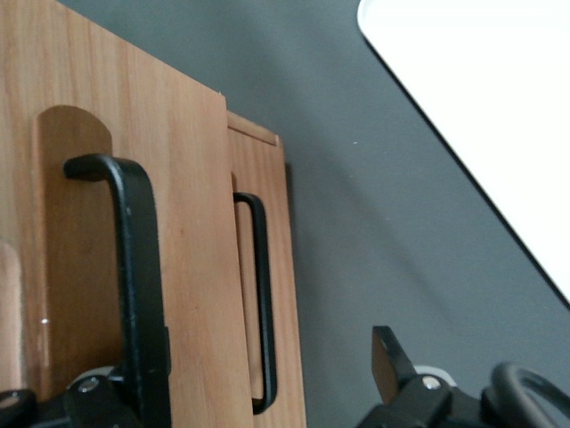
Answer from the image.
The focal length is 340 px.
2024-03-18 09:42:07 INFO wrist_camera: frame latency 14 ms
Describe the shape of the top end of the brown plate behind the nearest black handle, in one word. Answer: Rounded
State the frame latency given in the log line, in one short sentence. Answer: The frame latency is 14 ms.
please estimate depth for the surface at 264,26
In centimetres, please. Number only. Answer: 40.8
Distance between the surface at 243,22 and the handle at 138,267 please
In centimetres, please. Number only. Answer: 39.8
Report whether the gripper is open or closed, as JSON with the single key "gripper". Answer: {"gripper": "open"}
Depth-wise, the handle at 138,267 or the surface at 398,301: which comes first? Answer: handle at 138,267
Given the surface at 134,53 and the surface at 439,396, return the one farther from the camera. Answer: surface at 134,53
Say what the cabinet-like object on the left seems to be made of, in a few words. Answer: Light wood or wood-look laminate
